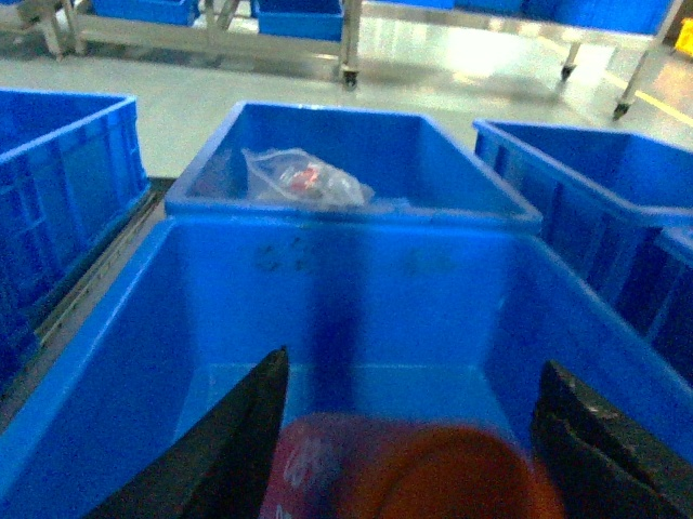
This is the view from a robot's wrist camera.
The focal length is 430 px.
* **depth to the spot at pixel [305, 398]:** 40 centimetres
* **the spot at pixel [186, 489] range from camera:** 6 centimetres
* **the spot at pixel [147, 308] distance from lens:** 29 centimetres
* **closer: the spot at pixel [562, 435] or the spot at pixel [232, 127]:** The spot at pixel [562, 435]
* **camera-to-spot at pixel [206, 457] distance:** 7 centimetres
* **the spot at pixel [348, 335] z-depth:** 42 centimetres
